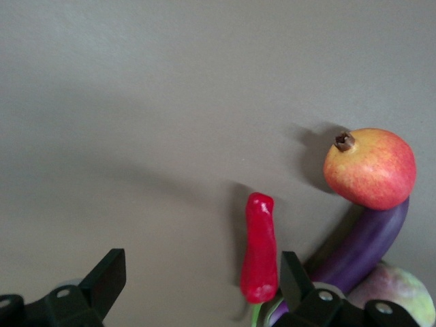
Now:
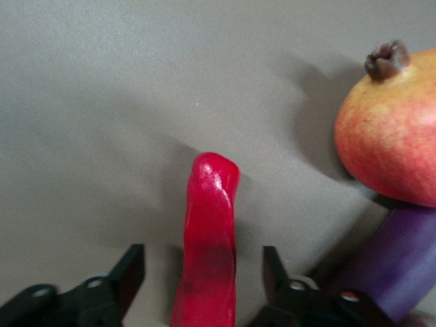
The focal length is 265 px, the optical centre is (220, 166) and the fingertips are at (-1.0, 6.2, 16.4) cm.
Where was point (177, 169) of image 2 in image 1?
[235, 197]
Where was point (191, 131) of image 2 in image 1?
[241, 175]
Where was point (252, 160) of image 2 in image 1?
[278, 186]
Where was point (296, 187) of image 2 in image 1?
[306, 199]
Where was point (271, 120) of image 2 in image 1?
[287, 163]
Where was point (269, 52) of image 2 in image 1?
[282, 126]
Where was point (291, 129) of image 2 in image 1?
[299, 167]
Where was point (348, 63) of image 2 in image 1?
[330, 125]
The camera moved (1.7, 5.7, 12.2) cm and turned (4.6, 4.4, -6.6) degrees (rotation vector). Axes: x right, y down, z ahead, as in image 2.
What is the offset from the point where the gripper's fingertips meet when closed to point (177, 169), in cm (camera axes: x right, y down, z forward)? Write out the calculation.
Same point in image 1: (235, 197)
Lens distortion: small
Without the rotation = (235, 197) rotated by (-4.6, -4.4, 6.6) degrees = (210, 219)
Shift in y = 219 - 169 = 50 px
Pixels from centre = 219 - 166 = 53 px
Depth = (focal length * move down - pixels from centre * move ahead) / shift = (265 * 5.7 - 53 * 12.2) / 50 = (1510.5 - 646.6) / 50 = 863.9 / 50 = 17.3 cm
Right of the camera = (x - centre x) * depth / focal length = (177 - 220) * 17.3 / 265 = -2.8 cm
Down from the camera = (y - centre y) * depth / focal length = (169 - 166) * 17.3 / 265 = 0.2 cm
From the fingertips = (right, down, depth) - fingertips = (-2.8, 0.2, 17.3) - (-1.0, 6.2, 16.4) = (-1.8, -6.0, 0.9) cm
Would the fingertips close on that exact spot? no
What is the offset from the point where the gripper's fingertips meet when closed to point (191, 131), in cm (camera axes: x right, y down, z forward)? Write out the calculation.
Same point in image 1: (241, 175)
Lens distortion: small
Without the rotation = (241, 175) rotated by (-4.6, -4.4, 6.6) degrees = (218, 198)
Shift in y = 198 - 131 = 67 px
Pixels from centre = 198 - 166 = 32 px
Depth = (focal length * move down - pixels from centre * move ahead) / shift = (265 * 5.7 - 32 * 12.2) / 67 = (1510.5 - 390.4) / 67 = 1120.1 / 67 = 16.7 cm
Right of the camera = (x - centre x) * depth / focal length = (191 - 220) * 16.7 / 265 = -1.8 cm
Down from the camera = (y - centre y) * depth / focal length = (131 - 166) * 16.7 / 265 = -2.2 cm
From the fingertips = (right, down, depth) - fingertips = (-1.8, -2.2, 16.7) - (-1.0, 6.2, 16.4) = (-0.8, -8.4, 0.3) cm
Would the fingertips close on that exact spot? no
